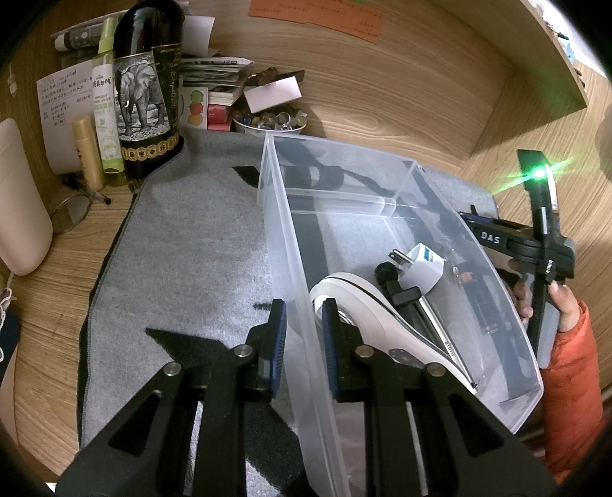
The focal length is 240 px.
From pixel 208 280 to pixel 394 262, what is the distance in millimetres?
166

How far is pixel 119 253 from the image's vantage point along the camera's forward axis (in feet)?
0.501

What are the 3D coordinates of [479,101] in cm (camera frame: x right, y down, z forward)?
(36.8, -31.1, 32.6)

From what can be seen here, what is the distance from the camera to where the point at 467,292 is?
0.536 feet

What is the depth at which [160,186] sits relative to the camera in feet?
0.646

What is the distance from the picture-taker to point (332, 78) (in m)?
0.309

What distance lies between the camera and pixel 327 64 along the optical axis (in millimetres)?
289

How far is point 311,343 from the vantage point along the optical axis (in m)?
0.078

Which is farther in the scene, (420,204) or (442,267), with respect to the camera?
(420,204)

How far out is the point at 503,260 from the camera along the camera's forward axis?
28.5cm

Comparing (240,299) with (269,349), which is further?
(240,299)

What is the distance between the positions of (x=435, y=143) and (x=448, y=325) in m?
0.403

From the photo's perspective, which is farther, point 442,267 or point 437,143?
point 437,143

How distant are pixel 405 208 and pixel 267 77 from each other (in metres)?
0.232

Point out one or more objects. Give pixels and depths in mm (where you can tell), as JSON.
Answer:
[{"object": "clear plastic bin", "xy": [283, 237]}, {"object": "orange sleeve", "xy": [571, 382]}, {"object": "white plug adapter", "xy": [423, 268], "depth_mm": 174}, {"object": "elephant label", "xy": [144, 103], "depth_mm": 139}]

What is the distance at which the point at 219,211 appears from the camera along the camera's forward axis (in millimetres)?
208

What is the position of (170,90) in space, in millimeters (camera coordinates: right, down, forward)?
(-125, -144, 153)

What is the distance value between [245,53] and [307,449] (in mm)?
444
